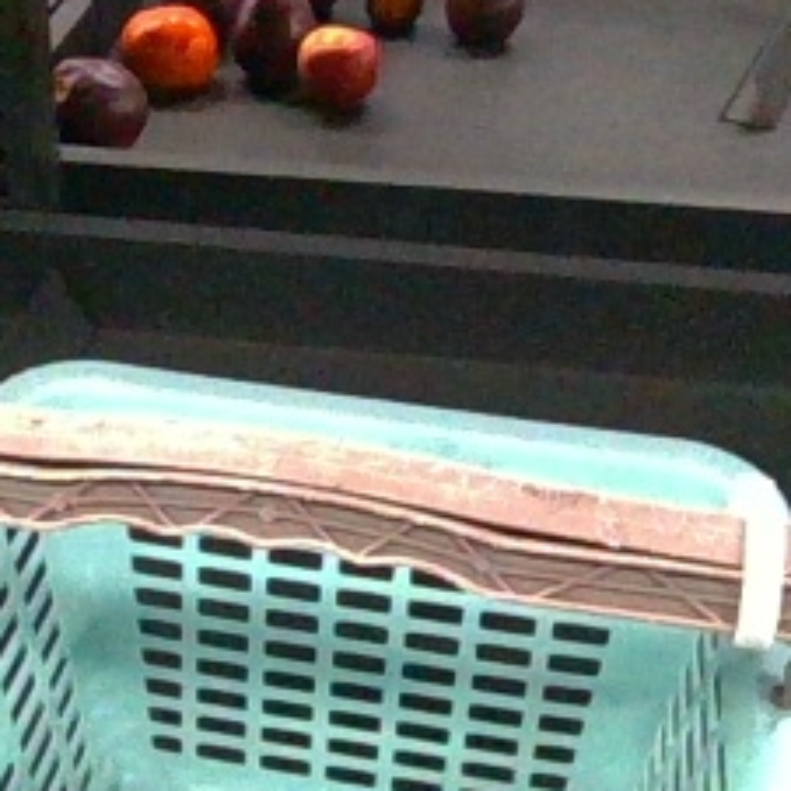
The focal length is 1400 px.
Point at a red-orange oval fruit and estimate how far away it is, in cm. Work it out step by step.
Location: (169, 43)
Opposite edges: (117, 52), (218, 52)
Span in the image = 218 - 117 = 101 px
Physical span ≈ 9.7 cm
Distance = focal length · physical span / span in the image = 1400 · 9.7 / 101 = 134.5 cm
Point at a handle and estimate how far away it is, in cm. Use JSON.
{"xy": [519, 540], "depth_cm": 28.8}
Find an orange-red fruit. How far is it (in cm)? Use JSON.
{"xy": [341, 61], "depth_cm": 128.2}
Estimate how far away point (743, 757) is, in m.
0.403
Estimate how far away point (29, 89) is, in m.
0.904
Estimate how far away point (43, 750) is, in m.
0.561
